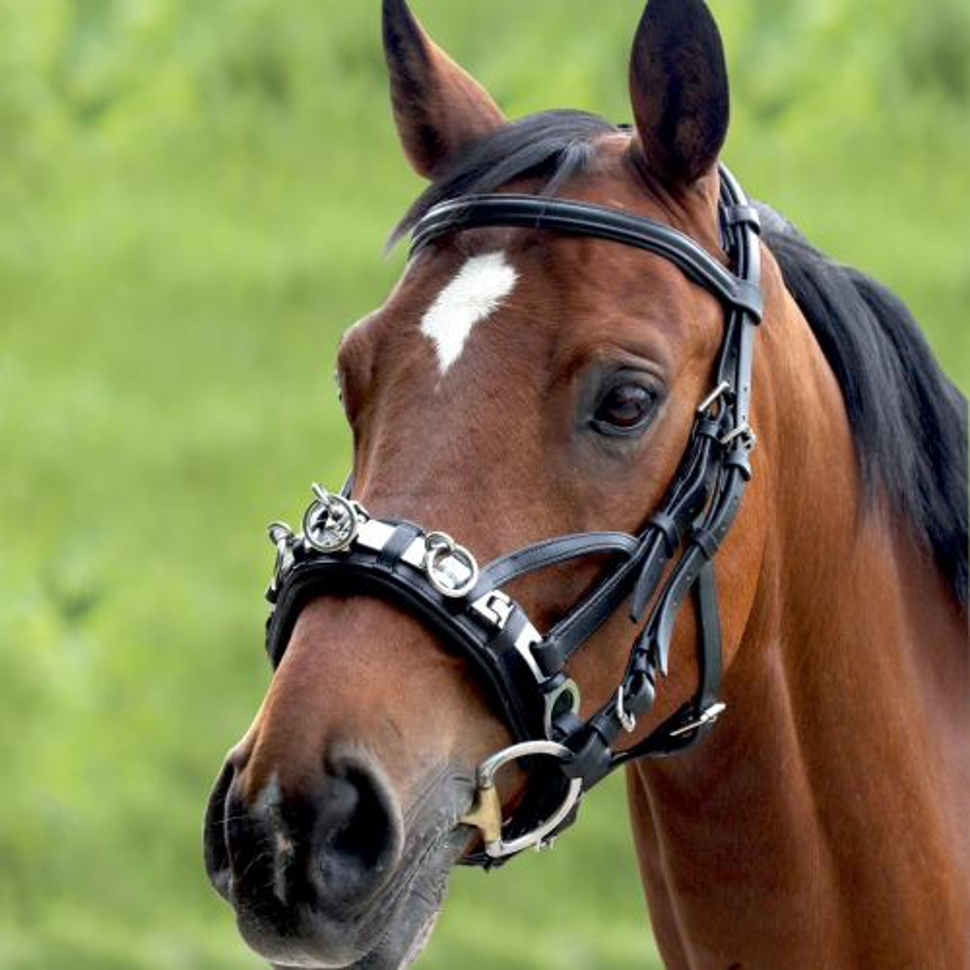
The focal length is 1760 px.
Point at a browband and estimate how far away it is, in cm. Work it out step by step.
Position in the image: (600, 229)
Endpoints: (437, 206), (759, 288)
Apparent size = sqrt((759 - 437)^2 + (288 - 206)^2) = 332 px
Real size: about 26.0 cm
Distance = focal length * real size / apparent size = 1760 * 26.0 / 332 = 137.8 cm
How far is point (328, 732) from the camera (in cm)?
119.2
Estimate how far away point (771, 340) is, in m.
1.461
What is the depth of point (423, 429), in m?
1.291
